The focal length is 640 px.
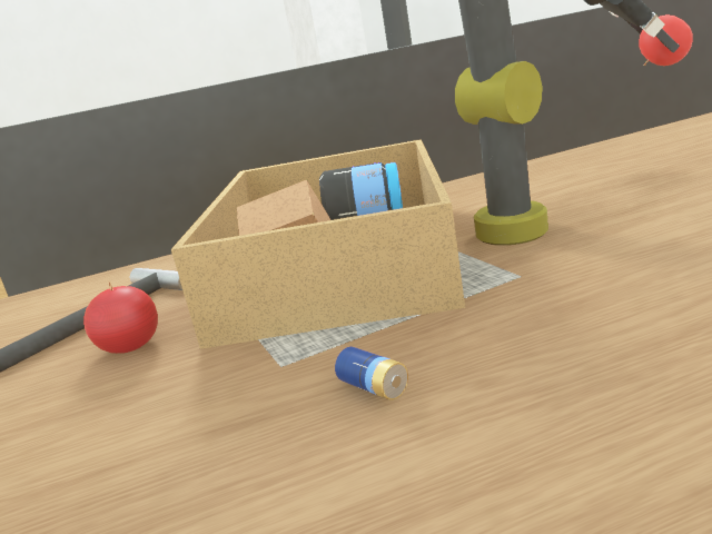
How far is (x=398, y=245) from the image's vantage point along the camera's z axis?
67.8 centimetres

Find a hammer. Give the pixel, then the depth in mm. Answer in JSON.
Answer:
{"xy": [76, 322], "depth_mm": 827}

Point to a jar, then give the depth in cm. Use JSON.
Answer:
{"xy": [361, 190], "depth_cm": 82.9}

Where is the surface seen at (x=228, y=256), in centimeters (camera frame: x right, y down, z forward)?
(-13.6, -1.1, 68.6)

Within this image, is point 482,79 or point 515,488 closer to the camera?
point 515,488

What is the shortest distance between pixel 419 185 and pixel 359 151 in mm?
113

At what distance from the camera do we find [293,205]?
72.5 cm

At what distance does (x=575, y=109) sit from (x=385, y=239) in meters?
0.98

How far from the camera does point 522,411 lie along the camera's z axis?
20.00 inches

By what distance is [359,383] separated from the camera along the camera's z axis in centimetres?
56.3

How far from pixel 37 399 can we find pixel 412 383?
1.317 feet

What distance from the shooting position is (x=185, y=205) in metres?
1.25

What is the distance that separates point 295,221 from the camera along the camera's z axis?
0.71 metres

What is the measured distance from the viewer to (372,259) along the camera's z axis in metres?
0.69

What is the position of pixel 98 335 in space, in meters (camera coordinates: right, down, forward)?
(-0.286, 0.076, 0.715)

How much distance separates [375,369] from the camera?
0.55 m

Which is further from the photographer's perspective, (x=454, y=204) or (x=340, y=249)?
(x=454, y=204)

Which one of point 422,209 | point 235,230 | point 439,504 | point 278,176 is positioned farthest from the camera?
point 278,176

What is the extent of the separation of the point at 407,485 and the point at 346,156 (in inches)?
26.65

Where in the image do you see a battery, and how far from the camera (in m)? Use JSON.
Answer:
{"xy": [372, 373], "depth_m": 0.551}
